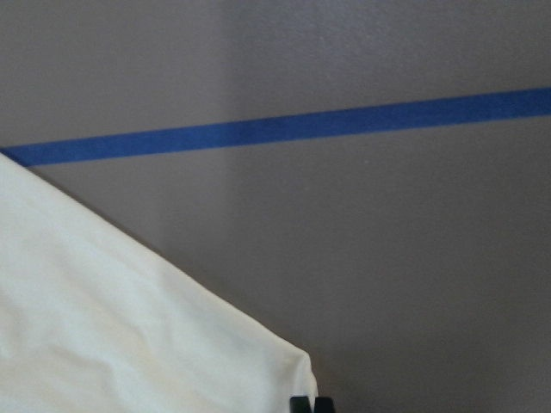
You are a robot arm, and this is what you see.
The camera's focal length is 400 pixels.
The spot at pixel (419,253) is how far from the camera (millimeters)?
155 mm
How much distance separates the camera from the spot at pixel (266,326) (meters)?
0.168 m
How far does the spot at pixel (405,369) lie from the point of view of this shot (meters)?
0.159 m
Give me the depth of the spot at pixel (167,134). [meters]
0.170 m
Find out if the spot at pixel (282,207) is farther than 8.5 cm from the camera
yep
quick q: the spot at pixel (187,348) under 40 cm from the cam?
yep
